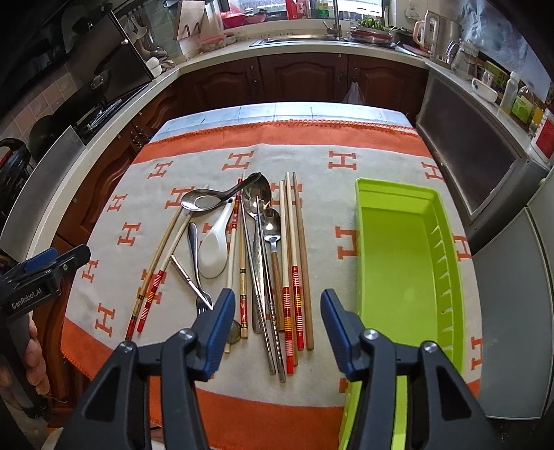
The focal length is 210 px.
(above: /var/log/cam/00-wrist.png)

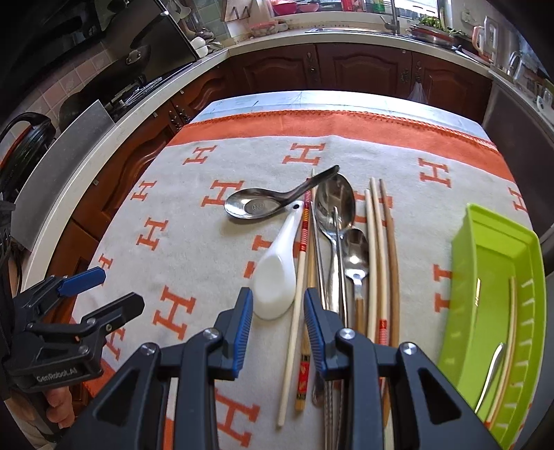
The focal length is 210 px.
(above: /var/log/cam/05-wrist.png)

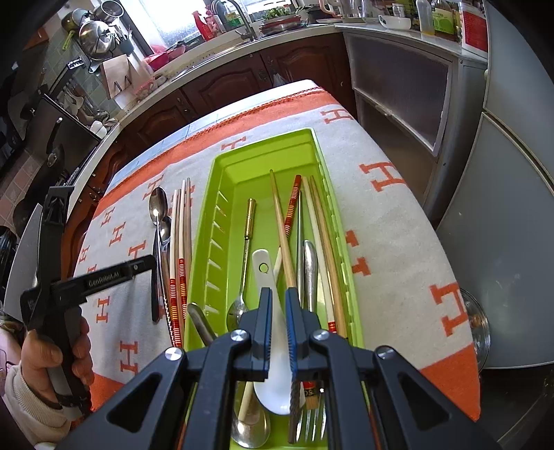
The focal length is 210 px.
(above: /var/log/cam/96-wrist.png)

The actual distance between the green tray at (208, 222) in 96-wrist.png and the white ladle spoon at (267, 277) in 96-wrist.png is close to 0.081 m.
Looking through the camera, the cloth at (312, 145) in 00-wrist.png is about 0.339 m away.
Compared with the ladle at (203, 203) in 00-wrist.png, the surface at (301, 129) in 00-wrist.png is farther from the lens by 0.072 m.
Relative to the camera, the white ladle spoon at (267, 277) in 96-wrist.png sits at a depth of 0.149 m.
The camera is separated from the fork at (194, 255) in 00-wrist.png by 0.254 m.
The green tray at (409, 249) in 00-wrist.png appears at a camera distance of 0.224 m.
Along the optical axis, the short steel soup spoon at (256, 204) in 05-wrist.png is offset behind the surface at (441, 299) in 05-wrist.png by 0.088 m.
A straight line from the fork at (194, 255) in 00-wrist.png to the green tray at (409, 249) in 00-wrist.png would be 0.268 m long.
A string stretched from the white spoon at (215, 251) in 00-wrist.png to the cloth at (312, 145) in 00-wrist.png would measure 0.241 m.
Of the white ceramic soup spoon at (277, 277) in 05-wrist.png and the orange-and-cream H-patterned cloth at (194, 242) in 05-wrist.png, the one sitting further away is the orange-and-cream H-patterned cloth.
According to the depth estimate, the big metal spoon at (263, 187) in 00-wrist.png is 0.275 m from the camera.
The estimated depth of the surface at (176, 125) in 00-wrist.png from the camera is 0.470 m.
